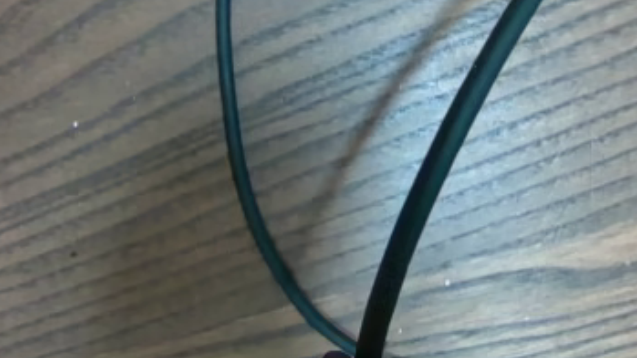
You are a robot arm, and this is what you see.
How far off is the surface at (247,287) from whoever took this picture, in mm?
173 mm

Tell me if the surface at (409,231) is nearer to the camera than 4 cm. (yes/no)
no

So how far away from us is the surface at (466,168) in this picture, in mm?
171 mm

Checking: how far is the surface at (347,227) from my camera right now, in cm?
17.2 cm

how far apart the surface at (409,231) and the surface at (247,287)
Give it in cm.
9.4 cm

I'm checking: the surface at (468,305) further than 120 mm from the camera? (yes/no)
yes

